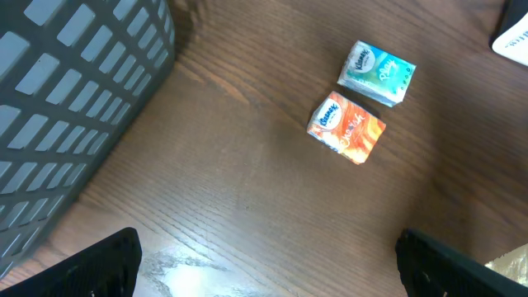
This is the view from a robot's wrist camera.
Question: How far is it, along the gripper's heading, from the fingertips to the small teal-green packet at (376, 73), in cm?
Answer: 24.2 centimetres more.

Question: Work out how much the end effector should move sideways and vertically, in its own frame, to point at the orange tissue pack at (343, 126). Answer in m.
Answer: Shift 0.087 metres to the right and 0.037 metres down.

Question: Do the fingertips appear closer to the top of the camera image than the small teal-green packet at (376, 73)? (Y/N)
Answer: N.

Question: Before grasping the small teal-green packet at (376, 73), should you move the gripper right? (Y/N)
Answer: Y.

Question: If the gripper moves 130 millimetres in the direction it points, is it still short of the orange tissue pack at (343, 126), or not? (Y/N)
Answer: Y.

